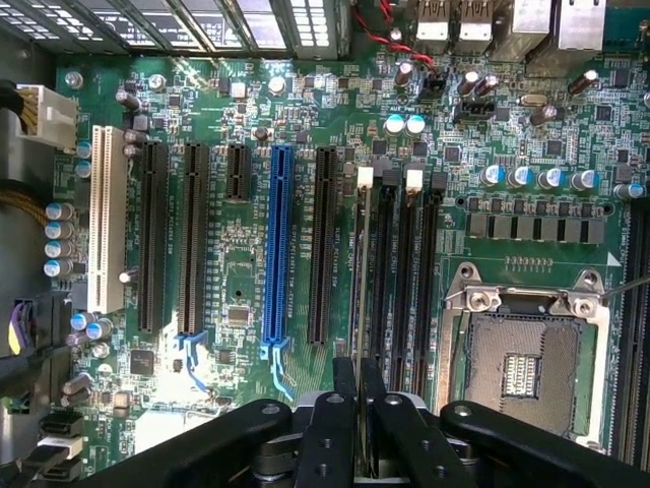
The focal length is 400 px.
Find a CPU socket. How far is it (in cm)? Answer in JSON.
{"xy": [524, 358], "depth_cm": 18.4}
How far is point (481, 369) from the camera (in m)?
0.19
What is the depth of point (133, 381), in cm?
19.9
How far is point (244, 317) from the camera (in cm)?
19.4
